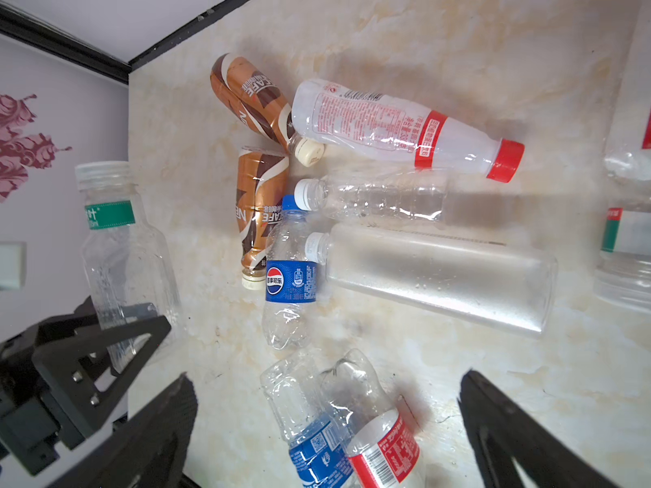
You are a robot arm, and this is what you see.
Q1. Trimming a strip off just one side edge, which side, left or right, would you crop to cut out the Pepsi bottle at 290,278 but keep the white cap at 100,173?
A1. right

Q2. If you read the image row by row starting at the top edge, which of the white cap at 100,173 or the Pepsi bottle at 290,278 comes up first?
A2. the white cap

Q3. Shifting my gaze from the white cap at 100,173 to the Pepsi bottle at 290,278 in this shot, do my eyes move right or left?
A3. right

